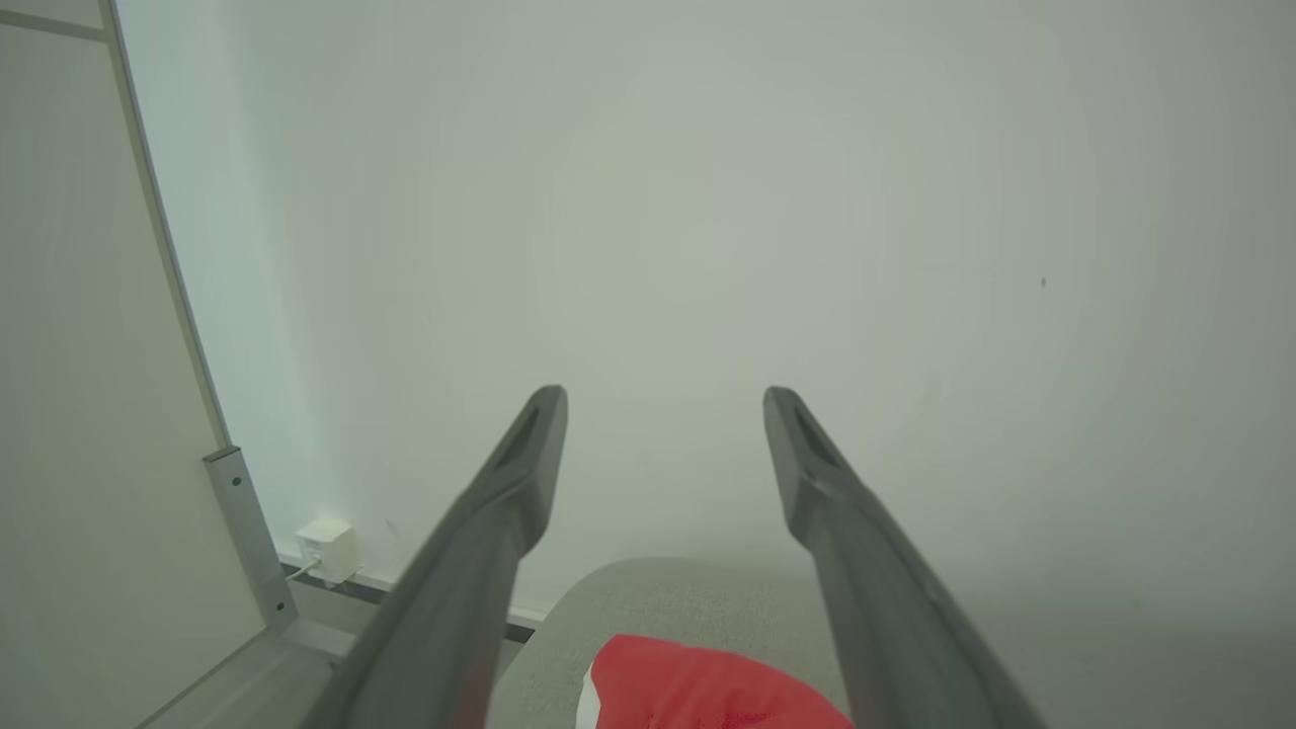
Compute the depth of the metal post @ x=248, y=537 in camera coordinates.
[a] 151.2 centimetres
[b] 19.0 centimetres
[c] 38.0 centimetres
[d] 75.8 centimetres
[d]

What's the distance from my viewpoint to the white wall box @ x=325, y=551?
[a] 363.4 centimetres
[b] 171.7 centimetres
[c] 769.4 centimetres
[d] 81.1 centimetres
[d]

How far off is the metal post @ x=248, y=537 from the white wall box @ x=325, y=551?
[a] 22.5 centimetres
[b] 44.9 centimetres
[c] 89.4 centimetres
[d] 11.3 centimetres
[d]

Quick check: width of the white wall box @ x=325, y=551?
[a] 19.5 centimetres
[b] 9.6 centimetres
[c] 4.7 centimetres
[b]

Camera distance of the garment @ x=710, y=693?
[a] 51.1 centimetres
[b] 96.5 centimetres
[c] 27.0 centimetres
[c]

